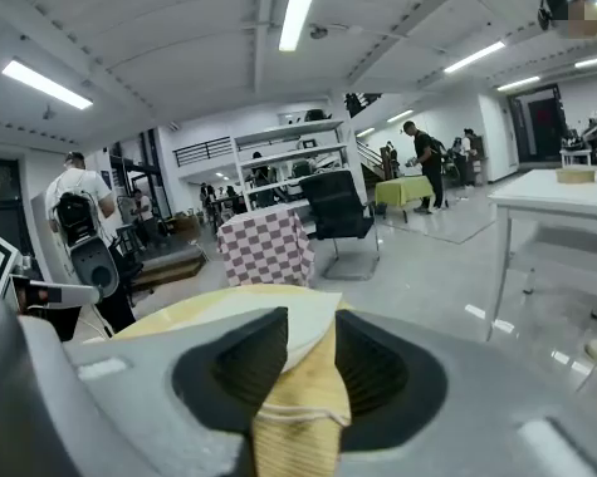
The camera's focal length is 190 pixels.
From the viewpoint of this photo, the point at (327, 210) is 1.65 m away.
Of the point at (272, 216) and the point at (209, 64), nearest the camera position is the point at (272, 216).
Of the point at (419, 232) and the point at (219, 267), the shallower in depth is the point at (419, 232).
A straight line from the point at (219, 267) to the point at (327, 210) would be 2.08 m long.
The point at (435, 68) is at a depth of 2.55 m.
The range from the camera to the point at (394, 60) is 2.38 m.
